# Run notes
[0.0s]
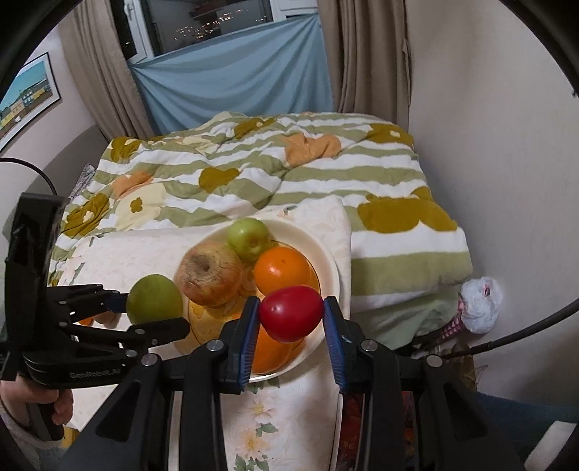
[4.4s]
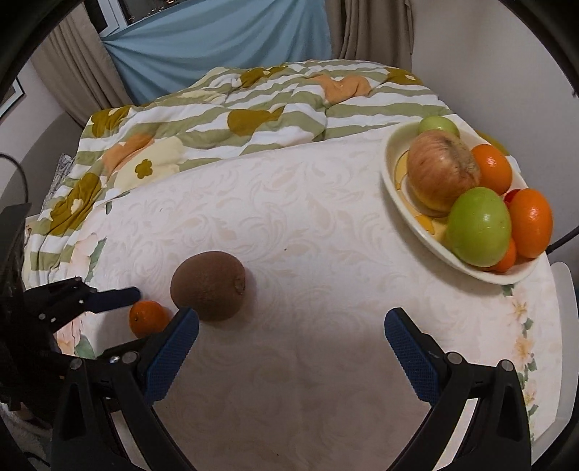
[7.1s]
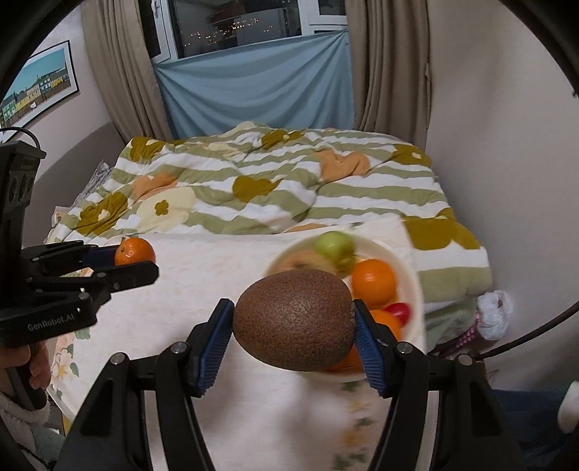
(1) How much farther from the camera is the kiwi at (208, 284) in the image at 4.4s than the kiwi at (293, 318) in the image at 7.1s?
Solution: 5 cm
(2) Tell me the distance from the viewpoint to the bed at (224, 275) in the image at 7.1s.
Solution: 32 cm
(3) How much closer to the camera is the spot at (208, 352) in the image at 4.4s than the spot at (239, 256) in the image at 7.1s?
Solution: 19 cm
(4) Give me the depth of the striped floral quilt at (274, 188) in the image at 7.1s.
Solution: 68 cm
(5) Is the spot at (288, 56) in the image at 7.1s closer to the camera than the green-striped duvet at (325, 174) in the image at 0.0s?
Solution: no
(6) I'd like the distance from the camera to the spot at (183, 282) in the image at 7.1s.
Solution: 32 cm
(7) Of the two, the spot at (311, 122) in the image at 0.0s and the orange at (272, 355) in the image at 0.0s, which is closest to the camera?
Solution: the orange at (272, 355) in the image at 0.0s
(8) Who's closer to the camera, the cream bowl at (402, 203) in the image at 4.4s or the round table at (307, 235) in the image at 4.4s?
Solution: the cream bowl
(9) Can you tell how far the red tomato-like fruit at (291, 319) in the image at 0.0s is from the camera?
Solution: 11 cm
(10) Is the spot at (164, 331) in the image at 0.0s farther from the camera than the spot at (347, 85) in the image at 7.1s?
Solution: no
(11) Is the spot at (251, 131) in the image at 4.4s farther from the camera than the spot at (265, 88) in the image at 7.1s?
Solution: no
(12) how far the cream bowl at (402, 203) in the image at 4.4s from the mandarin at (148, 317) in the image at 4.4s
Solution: 21 cm
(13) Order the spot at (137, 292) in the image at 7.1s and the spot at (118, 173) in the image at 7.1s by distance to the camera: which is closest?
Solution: the spot at (137, 292) in the image at 7.1s
